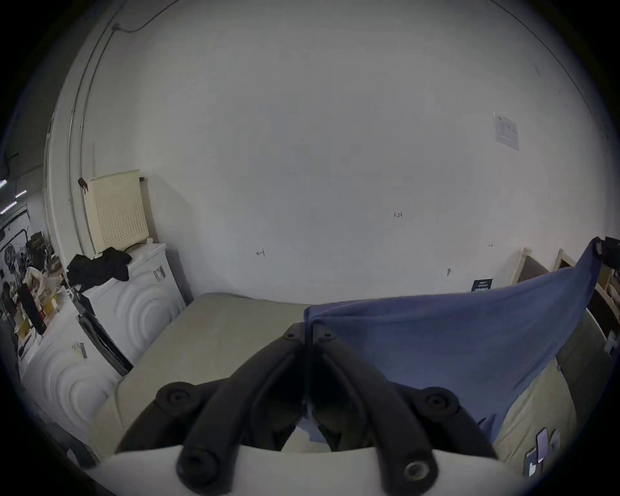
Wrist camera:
Prompt: how about the point at (180, 262), is it farther than 2000 mm from the camera
Write 1 for yes and 0 for no.
Response: 0

Prompt: Given 1400 mm, is the point at (438, 196) nearer the camera than that? Write 1 for yes and 0 for no.
Response: 1

Prompt: Looking at this photo, what's the depth of the point at (291, 210) in mm?
Response: 785 mm

Prompt: What's the camera depth reading for the point at (343, 166) in mm?
Response: 680 mm

Prompt: What is the distance between the point at (210, 103) and the point at (180, 262), measured point to point in mm?
Response: 975 mm

Prompt: does the point at (246, 312) sit closer to the lens than the point at (319, 93) does
Write 1 for yes and 0 for no.
Response: 0

Prompt: Distance of the point at (319, 93) relative to the point at (291, 210) in mm?
Response: 526 mm

